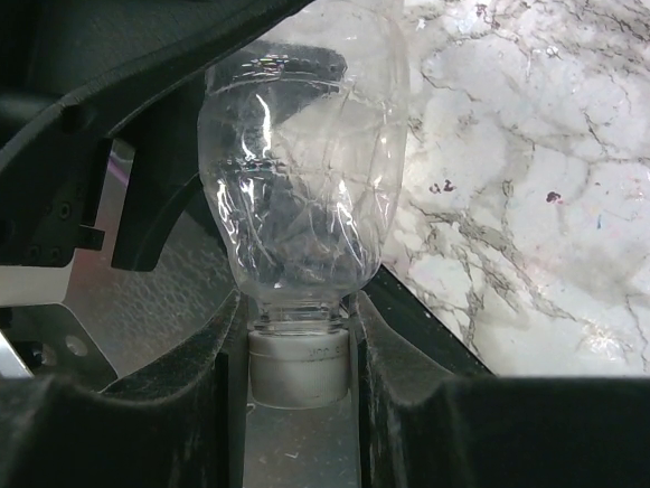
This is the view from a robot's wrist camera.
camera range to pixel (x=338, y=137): 128 mm
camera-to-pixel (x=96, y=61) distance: 105 mm
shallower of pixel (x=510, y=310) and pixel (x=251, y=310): pixel (x=251, y=310)
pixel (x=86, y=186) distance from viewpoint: 156 mm
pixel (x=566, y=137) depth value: 318 mm
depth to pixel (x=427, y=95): 358 mm
